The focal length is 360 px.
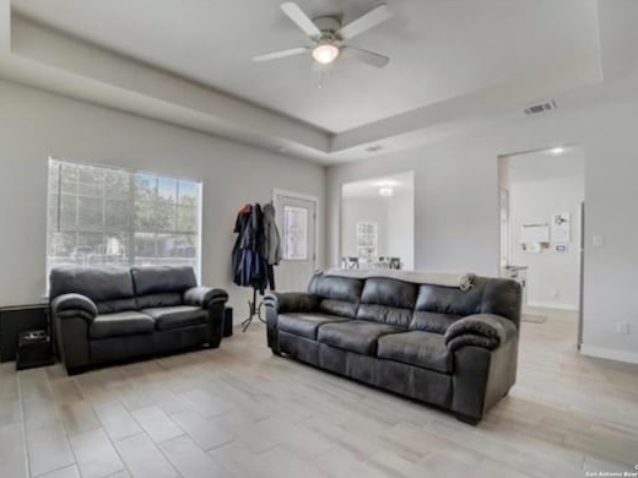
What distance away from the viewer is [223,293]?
4153mm

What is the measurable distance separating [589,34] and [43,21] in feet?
15.3

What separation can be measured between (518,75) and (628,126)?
4.24 ft

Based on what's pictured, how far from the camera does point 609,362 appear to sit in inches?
158

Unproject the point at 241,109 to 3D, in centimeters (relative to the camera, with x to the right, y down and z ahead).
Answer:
(-102, -168, 459)

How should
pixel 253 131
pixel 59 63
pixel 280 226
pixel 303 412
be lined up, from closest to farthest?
pixel 303 412 → pixel 59 63 → pixel 253 131 → pixel 280 226

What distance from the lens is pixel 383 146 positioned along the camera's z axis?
5623 mm

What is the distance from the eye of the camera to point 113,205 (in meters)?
4.14

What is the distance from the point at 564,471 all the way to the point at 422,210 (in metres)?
4.05

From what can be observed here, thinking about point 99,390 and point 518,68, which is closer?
point 99,390

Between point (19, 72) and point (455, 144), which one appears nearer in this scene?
point (19, 72)

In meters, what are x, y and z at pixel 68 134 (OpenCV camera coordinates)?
(-2.76, -1.15, 3.71)

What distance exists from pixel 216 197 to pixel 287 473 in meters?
3.99

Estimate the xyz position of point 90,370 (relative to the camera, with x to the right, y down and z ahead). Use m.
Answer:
(-2.11, 1.22, 3.14)

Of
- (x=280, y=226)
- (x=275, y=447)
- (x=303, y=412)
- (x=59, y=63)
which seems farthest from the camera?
(x=280, y=226)

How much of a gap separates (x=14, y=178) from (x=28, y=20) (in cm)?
148

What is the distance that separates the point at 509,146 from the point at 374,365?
3.59m

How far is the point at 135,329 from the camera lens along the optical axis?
336cm

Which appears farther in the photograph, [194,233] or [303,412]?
[194,233]

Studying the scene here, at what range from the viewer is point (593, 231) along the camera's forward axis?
4282 mm

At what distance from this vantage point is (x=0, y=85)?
3289 mm

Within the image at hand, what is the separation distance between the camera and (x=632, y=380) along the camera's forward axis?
3465mm

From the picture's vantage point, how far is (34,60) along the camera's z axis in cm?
295
